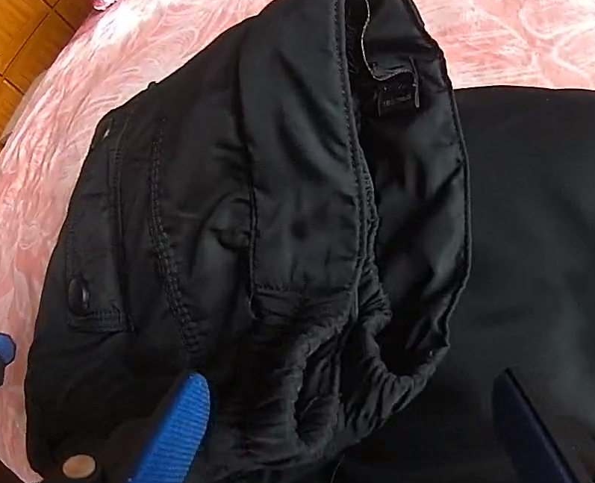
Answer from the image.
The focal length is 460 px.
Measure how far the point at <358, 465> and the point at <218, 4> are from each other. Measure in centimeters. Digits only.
45.6

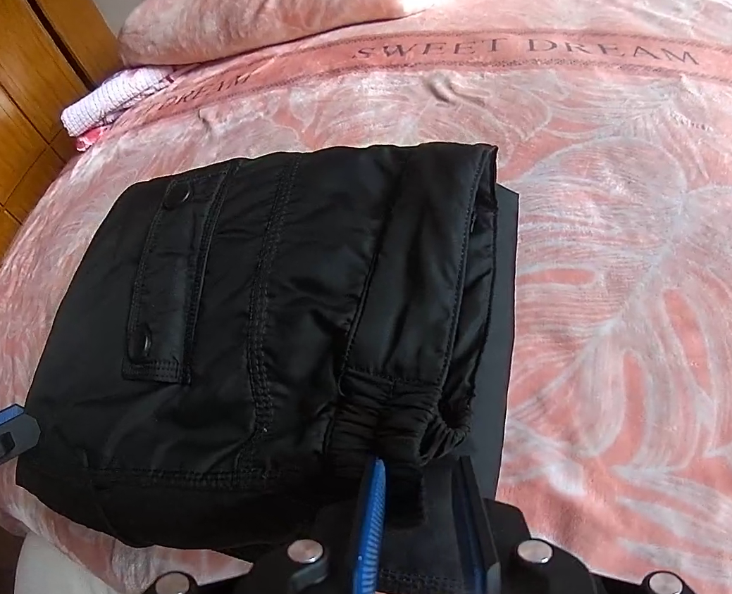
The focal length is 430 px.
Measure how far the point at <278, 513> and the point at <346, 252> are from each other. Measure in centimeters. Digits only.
10.5

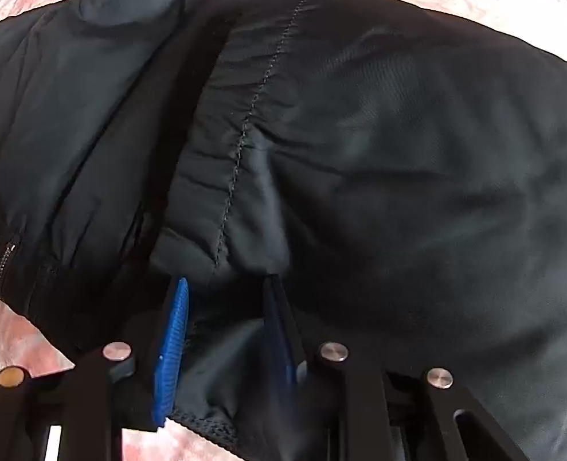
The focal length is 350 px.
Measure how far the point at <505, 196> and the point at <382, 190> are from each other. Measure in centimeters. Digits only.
5.0

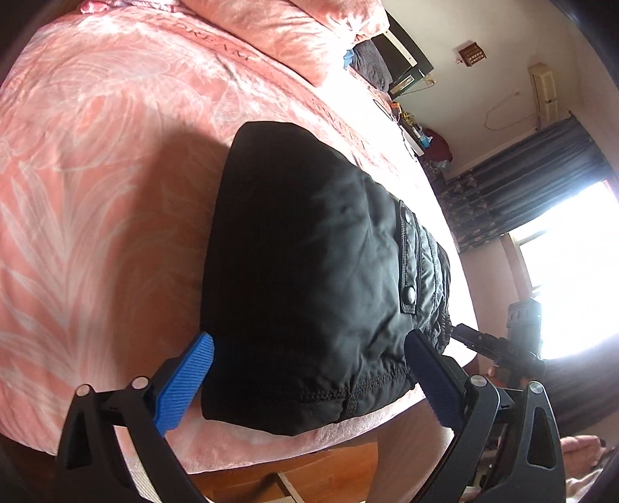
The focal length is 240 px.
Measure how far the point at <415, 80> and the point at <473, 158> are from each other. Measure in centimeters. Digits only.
146.0

